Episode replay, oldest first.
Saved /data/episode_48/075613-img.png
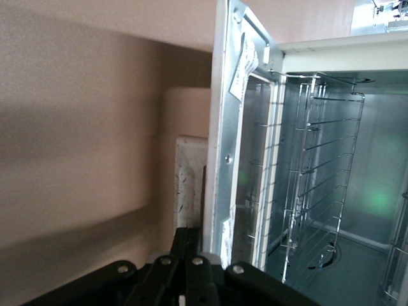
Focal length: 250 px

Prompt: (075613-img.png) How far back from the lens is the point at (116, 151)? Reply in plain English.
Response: The point at (116, 151) has a depth from the camera of 7.0 inches.

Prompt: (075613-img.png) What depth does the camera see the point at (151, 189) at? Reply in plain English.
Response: Seen from the camera, the point at (151, 189) lies at a depth of 8.2 inches.

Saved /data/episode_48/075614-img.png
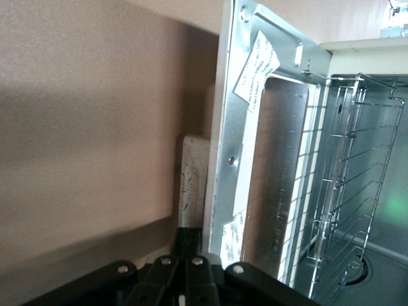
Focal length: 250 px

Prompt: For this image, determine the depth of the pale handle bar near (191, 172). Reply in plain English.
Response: In camera coordinates, the pale handle bar near (191, 172) has a depth of 6.1 inches.

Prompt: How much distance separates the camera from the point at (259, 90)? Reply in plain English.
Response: The range from the camera to the point at (259, 90) is 5.6 inches.

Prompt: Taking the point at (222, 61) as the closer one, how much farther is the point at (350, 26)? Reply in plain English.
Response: Subtracting the depth of the point at (222, 61) from that of the point at (350, 26) gives 10.6 inches.

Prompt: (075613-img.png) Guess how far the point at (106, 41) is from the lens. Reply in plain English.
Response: The point at (106, 41) sits 6.2 inches from the camera.

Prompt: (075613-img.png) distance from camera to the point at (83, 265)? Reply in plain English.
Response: The point at (83, 265) has a depth from the camera of 6.8 inches.

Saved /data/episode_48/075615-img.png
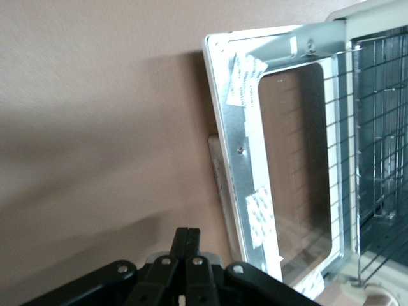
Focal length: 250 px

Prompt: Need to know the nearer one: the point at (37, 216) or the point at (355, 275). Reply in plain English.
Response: Comparing the point at (37, 216) with the point at (355, 275), the nearer to the camera is the point at (37, 216).

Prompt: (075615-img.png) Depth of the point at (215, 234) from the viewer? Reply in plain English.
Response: Seen from the camera, the point at (215, 234) lies at a depth of 9.3 inches.

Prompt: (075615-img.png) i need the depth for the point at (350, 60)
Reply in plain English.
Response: The depth of the point at (350, 60) is 9.8 inches.

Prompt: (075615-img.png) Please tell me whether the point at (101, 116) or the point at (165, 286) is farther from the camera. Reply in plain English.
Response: Of the point at (101, 116) and the point at (165, 286), the one farther from the camera is the point at (101, 116).

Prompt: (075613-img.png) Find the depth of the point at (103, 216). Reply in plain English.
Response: The range from the camera to the point at (103, 216) is 7.0 inches.

